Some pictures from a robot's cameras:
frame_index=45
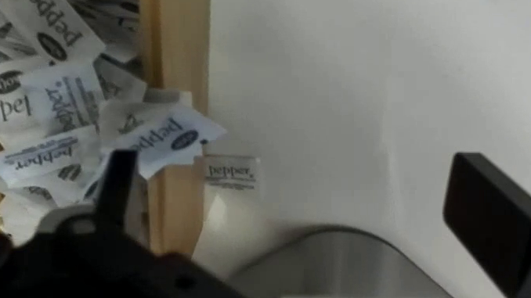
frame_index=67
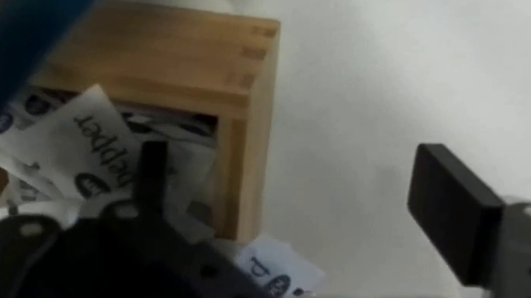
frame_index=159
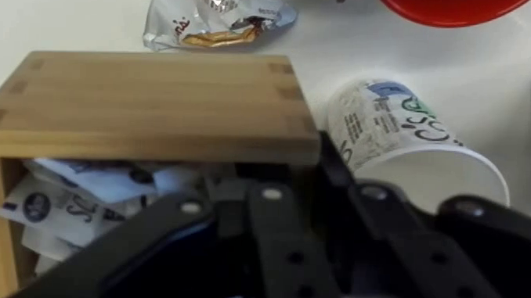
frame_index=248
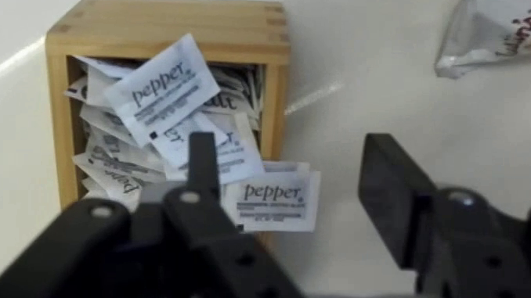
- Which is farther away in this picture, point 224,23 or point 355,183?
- I think point 355,183.
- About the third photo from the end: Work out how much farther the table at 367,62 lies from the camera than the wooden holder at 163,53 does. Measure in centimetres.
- Approximately 3.4 cm.
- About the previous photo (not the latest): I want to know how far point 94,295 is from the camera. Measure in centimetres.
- It's about 9.2 cm away.
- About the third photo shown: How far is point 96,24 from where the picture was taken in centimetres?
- Approximately 36.3 cm.
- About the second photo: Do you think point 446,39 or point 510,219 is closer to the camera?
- point 510,219
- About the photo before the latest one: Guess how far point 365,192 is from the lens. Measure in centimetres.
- Somewhere near 13.3 cm.
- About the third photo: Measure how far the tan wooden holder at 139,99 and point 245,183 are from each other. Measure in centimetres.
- That's roughly 3.7 cm.
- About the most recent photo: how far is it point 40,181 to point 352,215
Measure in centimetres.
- approx 16.7 cm
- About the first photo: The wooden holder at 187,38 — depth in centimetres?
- Roughly 21.7 cm.
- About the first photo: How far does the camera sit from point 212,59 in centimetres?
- The depth is 26.1 cm.
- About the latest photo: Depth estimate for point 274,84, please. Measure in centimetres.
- Approximately 20.5 cm.
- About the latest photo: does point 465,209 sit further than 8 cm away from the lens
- Yes.
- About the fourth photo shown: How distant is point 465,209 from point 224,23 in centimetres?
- Around 12.5 cm.
